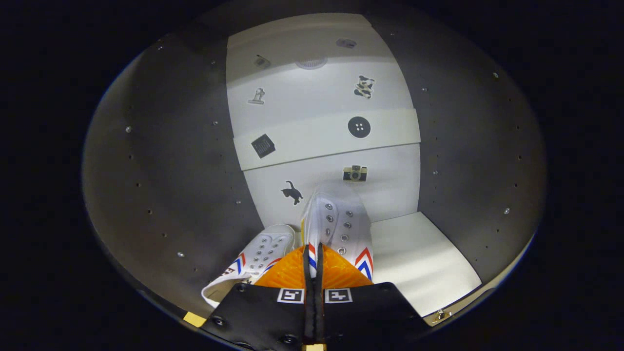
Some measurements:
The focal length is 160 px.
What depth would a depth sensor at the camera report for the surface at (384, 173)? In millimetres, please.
266 millimetres
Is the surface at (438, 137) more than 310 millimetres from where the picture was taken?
no
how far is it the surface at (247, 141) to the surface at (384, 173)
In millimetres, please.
253 millimetres
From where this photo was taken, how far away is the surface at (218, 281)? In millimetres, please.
127 millimetres
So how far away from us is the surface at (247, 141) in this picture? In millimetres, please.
260 millimetres
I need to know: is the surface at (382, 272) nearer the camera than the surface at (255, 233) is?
yes
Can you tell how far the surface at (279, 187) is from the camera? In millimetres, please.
282 millimetres
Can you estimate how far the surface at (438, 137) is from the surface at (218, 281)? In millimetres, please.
378 millimetres
